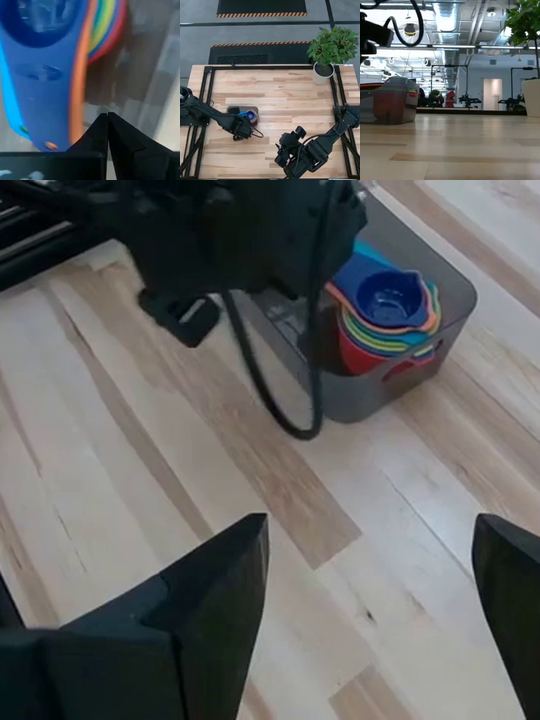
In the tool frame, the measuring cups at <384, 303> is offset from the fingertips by 1.3 in to the right, 1.1 in up and 11.7 in forward.
